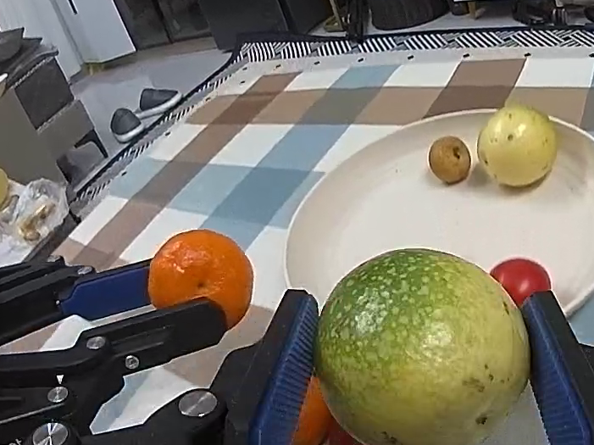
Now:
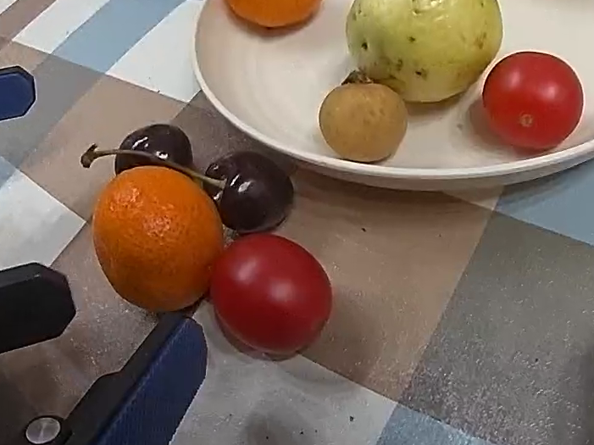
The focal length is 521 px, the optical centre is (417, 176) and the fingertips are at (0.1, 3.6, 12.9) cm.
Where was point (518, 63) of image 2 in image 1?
[502, 268]
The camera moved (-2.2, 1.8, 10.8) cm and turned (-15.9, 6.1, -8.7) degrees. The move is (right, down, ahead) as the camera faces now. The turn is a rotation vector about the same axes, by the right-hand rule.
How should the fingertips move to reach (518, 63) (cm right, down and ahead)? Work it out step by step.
Same point in image 1: (502, 268)
Lens distortion: small
Corrected for the turn = (502, 268) rotated by (15.9, -6.1, 8.7) degrees = (441, 130)
Disparity in x = 441 - 518 = -77 px
Pixels from centre = 441 - 417 = 24 px
Depth = (focal length * move right - pixels from centre * move ahead) / disparity = (521 * (-2.2) - 24 * 10.8) / (-77) = (-1146.2 - 259.2) / (-77) = -1405.4 / (-77) = 18.3 cm
Right of the camera ~ 3.7 cm
Down from the camera ~ -4.1 cm
From the fingertips = (right, down, depth) - fingertips = (3.7, -4.1, 18.3) - (0.1, 3.6, 12.9) = (3.6, -7.7, 5.4) cm
Between the fingers? no
